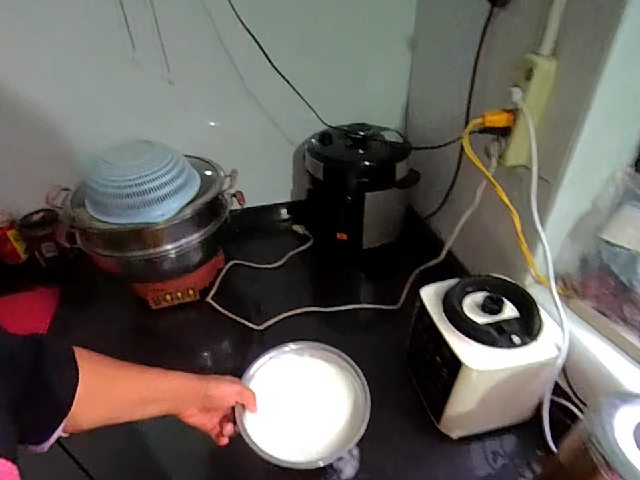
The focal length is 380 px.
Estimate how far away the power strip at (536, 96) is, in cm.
59.2
